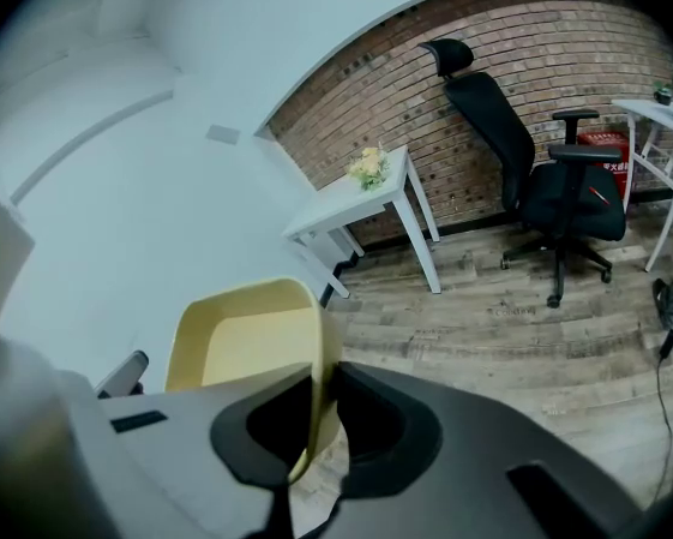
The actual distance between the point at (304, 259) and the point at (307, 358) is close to 1417 millimeters.
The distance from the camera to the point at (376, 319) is 1214 millimeters.
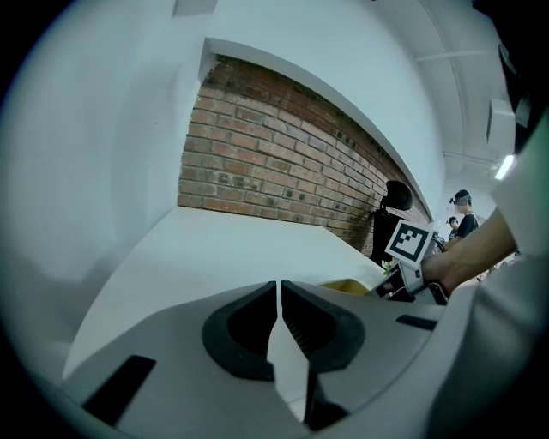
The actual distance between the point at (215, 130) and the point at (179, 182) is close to 259 millimeters.
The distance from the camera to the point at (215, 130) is 440 millimeters.
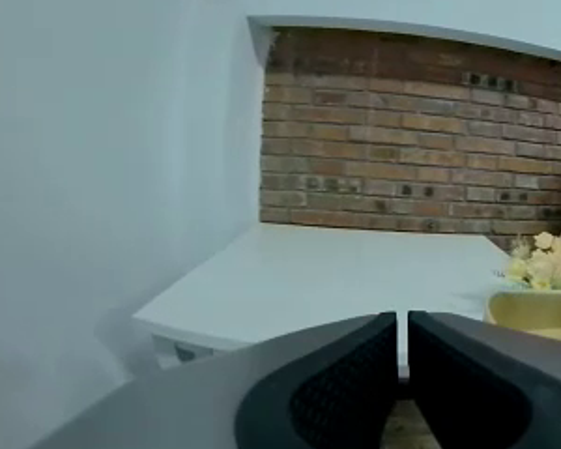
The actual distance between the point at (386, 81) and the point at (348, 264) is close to 608 millimeters.
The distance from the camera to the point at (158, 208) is 812 millimeters.
